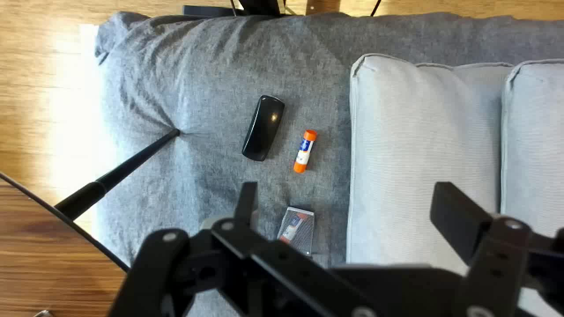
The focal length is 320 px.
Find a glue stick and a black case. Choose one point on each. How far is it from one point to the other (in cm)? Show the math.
Glue stick: pixel (304, 151), depth ≈ 75.2 cm
Black case: pixel (263, 127), depth ≈ 76.4 cm
Difference across the image ≈ 11.2 cm
Depth difference = 76.4 - 75.2 = 1.2 cm
Distance = √(difference across the image² + depth difference²) = √(11.2² + 1.2²) = 11.3 cm
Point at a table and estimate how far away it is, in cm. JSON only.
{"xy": [53, 246], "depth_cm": 33.6}
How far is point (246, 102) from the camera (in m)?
0.775
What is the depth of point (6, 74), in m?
1.272
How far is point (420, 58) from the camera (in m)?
0.767
